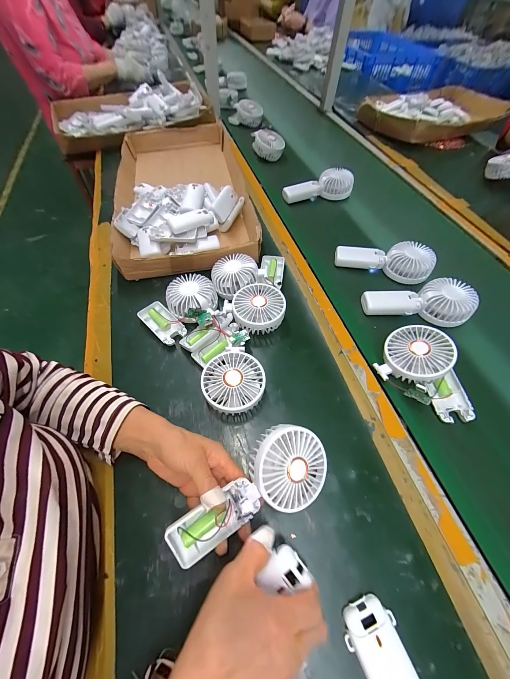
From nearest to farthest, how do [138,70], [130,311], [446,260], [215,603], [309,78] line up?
[215,603] → [130,311] → [446,260] → [138,70] → [309,78]

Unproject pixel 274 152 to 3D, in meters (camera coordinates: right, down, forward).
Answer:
(0.056, -0.557, 0.789)

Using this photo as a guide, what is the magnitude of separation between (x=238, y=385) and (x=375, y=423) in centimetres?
19.6

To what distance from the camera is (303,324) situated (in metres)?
0.447

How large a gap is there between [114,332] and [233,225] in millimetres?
372

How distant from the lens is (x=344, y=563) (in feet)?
0.883

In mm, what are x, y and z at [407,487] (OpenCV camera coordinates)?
(184, 182, 308)

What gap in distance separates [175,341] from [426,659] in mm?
458

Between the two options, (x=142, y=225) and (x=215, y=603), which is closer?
(x=215, y=603)

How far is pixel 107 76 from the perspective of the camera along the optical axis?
1136 mm

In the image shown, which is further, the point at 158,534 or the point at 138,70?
the point at 138,70

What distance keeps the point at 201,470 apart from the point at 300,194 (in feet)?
2.255

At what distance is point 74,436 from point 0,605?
0.515 ft

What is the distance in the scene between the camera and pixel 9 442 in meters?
0.200

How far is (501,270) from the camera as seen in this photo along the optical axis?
57.3cm

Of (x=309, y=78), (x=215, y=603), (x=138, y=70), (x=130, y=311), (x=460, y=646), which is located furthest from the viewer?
(x=309, y=78)

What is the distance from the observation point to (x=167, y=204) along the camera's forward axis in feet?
1.970

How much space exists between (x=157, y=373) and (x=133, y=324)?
0.364 feet

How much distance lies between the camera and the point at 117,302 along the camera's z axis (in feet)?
1.564

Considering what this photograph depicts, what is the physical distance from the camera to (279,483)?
0.851 ft

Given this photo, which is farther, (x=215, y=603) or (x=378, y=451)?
(x=378, y=451)

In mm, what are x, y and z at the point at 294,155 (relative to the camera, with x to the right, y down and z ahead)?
(117, -562, 812)

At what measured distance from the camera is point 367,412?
0.359m
